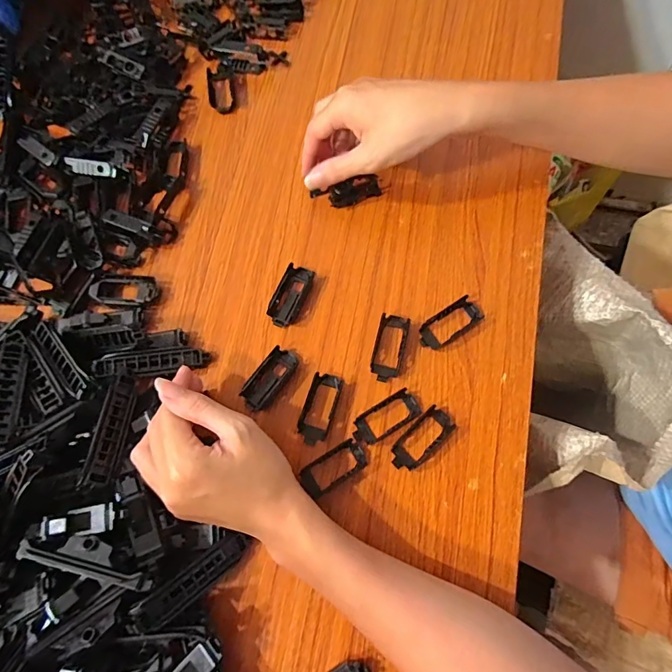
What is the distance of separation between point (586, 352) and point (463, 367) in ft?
0.722

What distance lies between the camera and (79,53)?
41.8 cm

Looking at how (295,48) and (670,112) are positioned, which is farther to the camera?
(295,48)

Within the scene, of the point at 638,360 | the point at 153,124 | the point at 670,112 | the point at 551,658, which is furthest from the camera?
the point at 638,360

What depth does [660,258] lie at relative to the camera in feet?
2.113

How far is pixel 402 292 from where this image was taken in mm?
343

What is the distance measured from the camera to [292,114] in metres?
0.394

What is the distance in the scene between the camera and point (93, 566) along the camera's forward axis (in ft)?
0.805

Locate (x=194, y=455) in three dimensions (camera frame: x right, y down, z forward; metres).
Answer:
(-0.080, 0.068, 0.248)

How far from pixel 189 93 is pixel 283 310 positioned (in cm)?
23.6

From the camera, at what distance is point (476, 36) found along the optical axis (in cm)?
41.0

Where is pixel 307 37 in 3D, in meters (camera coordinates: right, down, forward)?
(-0.028, -0.289, 0.419)

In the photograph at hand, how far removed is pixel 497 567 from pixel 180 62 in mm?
499

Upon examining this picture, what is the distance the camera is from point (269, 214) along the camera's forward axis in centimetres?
36.8

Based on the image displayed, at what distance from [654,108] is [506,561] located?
31.4 centimetres

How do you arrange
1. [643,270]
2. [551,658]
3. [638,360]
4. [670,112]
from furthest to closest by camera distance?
[643,270]
[638,360]
[670,112]
[551,658]

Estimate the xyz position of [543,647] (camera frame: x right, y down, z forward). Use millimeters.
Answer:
(120, 180, 252)

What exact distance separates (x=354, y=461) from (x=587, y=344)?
29.6 centimetres

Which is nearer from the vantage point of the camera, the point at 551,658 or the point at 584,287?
the point at 551,658

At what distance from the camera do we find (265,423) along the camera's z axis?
0.319 meters

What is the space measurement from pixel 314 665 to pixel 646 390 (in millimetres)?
361

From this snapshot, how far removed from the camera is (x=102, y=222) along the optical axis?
0.350m

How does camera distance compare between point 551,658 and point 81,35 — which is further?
point 81,35
